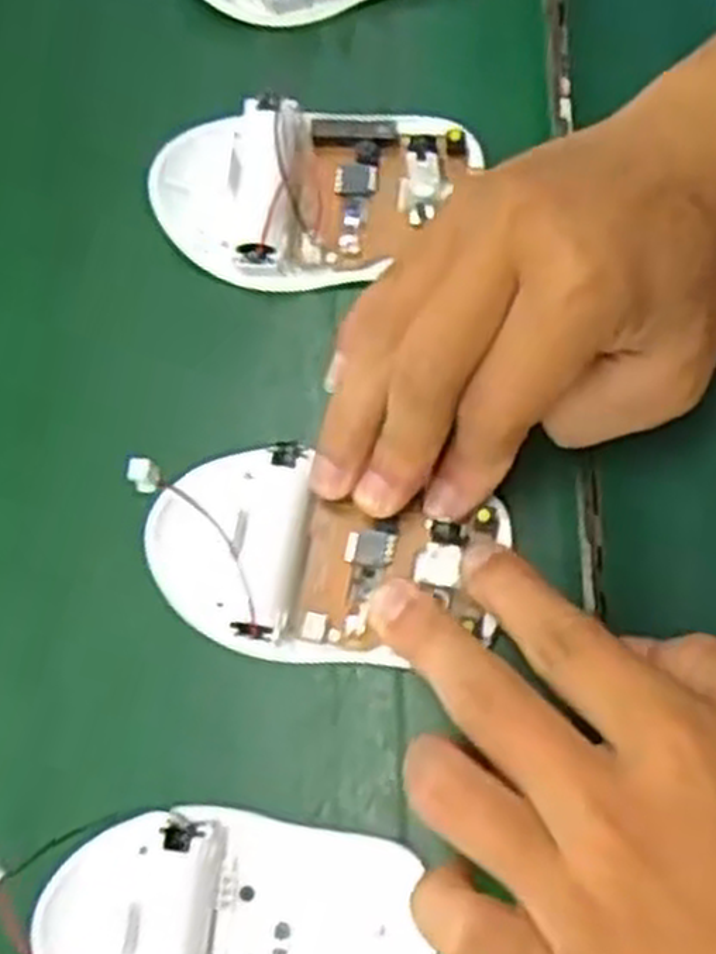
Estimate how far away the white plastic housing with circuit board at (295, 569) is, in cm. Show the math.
Opposite edges: (144, 530), (511, 547)
True size ≈ 10.0 cm
Size in the image = sqrt((511 - 144)^2 + (547 - 530)^2) = 367 px
Focal length ≈ 1120 px
Distance = focal length * true size / size in the image = 1120 * 10.0 / 367 = 30.5 cm
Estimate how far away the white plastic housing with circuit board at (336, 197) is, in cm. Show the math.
Opposite edges: (147, 172), (442, 206)
True size ≈ 9.0 cm
Size in the image = sqrt((442 - 147)^2 + (206 - 172)^2) = 297 px
Distance = focal length * true size / size in the image = 1120 * 9.0 / 297 = 33.9 cm
